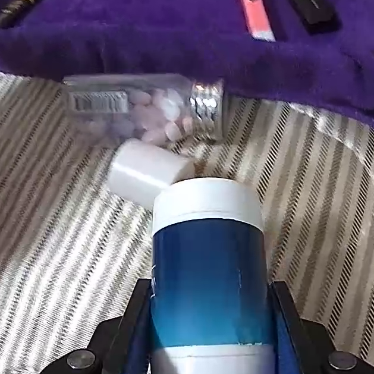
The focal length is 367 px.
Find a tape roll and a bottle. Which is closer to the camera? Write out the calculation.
Tape roll: at (148, 169), depth ≈ 15.3 cm
Bottle: at (210, 299), depth ≈ 9.2 cm
Comparison: 9.2 < 15.3
Closer to the camera: bottle
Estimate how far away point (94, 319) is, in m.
0.153
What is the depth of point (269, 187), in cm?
17.3
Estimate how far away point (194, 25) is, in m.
0.222
